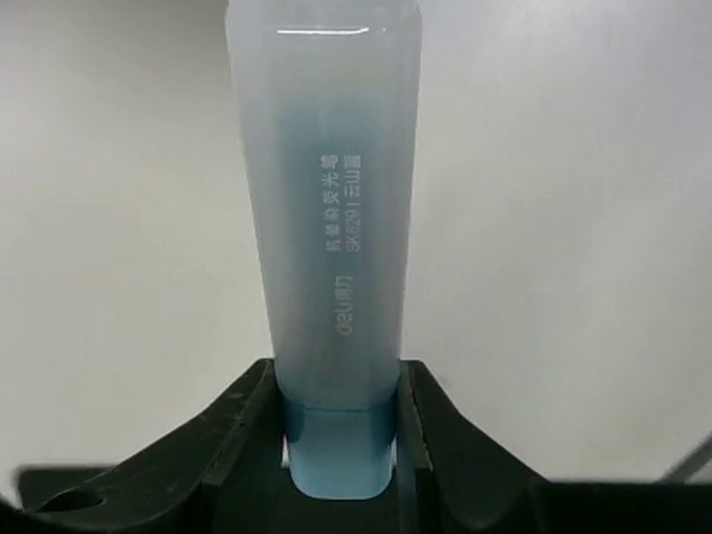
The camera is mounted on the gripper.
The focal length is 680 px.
> Which is more close to camera, the spot at 369,343 or the spot at 228,331?
the spot at 369,343
> Looking at this photo, what's the depth of the spot at 216,49?
32.6 centimetres
> Given 20 centimetres, is the spot at 387,117 nearer the camera than that? Yes or no?
yes
> How far back from the lens is the spot at 292,142?
8.5 centimetres
> What distance is the spot at 526,291 from the camera at?
31.7 centimetres
> Estimate the distance between the camera and the spot at 435,31.
30.0 centimetres
